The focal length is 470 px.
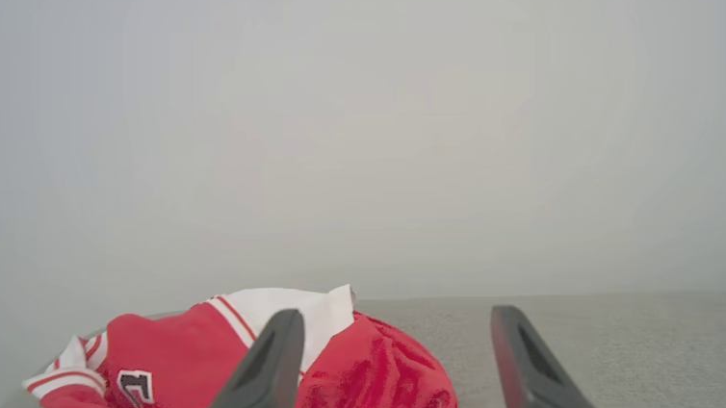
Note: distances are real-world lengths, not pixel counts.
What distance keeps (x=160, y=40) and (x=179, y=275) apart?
297 mm

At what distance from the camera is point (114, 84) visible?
22.47 inches

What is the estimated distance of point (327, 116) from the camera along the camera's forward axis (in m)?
0.58

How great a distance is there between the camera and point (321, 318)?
1.106ft

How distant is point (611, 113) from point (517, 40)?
154mm

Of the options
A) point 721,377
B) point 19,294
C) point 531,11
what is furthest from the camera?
point 19,294

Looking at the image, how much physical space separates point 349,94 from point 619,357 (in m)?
0.40

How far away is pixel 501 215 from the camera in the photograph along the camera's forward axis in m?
0.62

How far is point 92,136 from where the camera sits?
59.2cm

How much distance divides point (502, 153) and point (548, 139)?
0.200 ft

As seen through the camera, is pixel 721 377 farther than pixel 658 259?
No

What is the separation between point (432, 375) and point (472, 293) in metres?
0.40

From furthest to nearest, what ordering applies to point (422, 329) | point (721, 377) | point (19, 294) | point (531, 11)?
1. point (19, 294)
2. point (531, 11)
3. point (422, 329)
4. point (721, 377)

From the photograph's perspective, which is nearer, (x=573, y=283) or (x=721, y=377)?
(x=721, y=377)

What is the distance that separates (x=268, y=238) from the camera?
0.64 m

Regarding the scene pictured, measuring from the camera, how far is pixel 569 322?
36.7 cm

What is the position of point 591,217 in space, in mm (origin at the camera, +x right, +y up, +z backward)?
(313, -18, -621)

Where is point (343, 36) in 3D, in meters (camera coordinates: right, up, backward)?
(-0.021, 0.188, -0.550)

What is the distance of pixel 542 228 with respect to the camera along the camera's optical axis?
626 millimetres

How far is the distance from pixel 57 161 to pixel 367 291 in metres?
0.42

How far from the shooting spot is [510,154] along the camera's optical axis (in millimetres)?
594

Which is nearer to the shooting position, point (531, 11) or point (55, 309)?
point (531, 11)

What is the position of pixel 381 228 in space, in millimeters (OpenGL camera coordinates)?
(26, -33, -628)
